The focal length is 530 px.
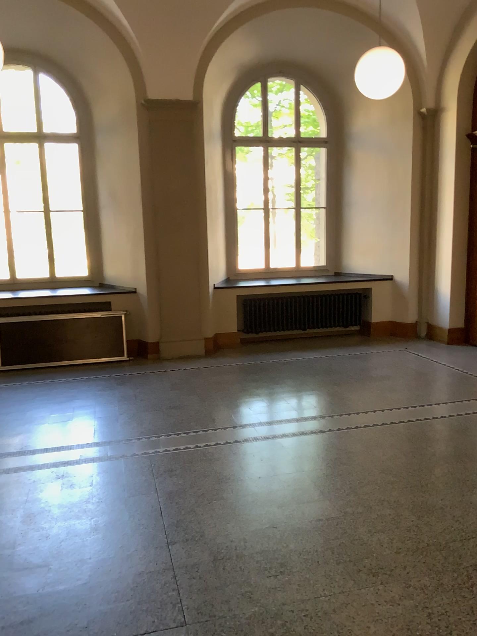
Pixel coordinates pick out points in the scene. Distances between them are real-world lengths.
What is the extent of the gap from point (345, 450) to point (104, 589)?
206cm

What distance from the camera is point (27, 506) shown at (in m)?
3.21

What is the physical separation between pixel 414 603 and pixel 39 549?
1.87 metres

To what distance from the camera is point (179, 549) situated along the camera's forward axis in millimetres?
2740

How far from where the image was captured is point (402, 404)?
484cm

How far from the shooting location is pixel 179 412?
16.0ft

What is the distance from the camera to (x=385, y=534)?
2.83 meters

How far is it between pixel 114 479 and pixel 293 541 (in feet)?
4.44

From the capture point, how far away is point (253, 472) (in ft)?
11.8

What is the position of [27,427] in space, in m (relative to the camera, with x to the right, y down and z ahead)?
(-1.78, 0.99, 4.48)

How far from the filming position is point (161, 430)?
4441 mm

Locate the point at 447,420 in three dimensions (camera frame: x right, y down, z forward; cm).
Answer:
(175, 91, 442)

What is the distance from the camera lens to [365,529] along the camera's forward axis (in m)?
2.88

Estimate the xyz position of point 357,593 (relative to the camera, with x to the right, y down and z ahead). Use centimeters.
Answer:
(54, 127, 238)

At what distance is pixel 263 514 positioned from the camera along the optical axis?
3.05 metres
